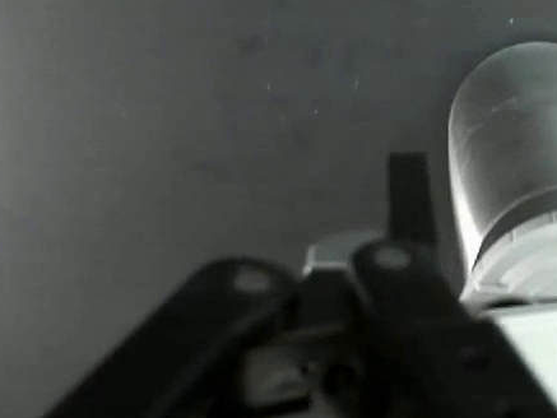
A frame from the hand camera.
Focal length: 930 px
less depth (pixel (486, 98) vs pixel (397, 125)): pixel (486, 98)
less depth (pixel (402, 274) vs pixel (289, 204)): pixel (402, 274)
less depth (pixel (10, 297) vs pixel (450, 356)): pixel (450, 356)
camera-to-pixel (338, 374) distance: 121 mm
